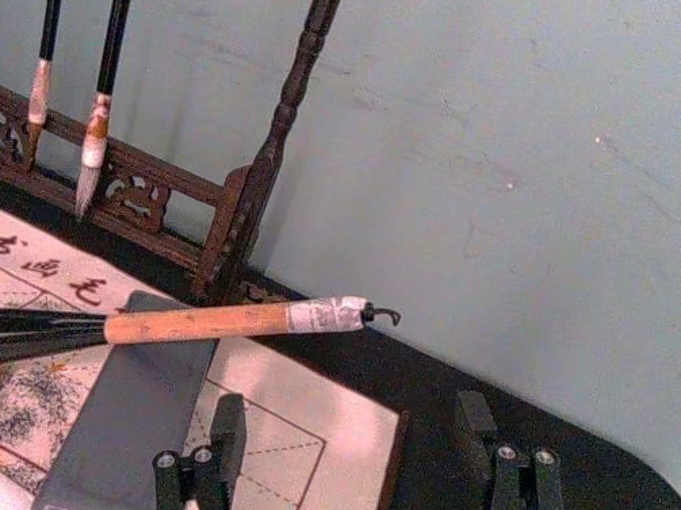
What is the distance between the camera and point column 439, row 384 (cm)? No need to be exact. That's 42 cm.
Which is more close to camera, point column 620, row 415 or point column 419, row 468? point column 419, row 468
Estimate the distance from the camera to point column 213, row 118. (Unit: cm) No need to be exact. I'd estimate 42 cm.
What is the depth value of point column 592, row 62 (cm)? No need to be exact. Approximately 34 cm.
